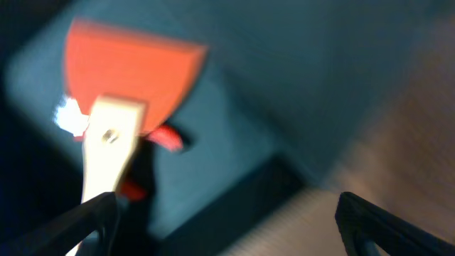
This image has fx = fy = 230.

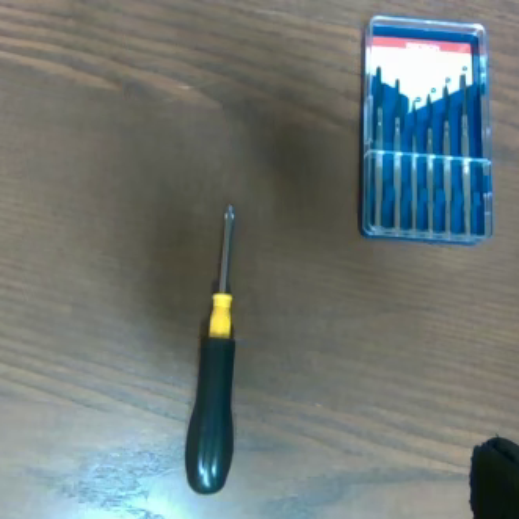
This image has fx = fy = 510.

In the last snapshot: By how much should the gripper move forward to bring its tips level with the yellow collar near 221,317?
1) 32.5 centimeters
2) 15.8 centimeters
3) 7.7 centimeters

2)

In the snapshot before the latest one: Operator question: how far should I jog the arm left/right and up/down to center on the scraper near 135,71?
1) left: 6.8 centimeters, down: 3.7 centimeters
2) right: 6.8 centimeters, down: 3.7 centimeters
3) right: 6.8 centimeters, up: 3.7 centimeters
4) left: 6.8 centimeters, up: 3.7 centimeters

4)

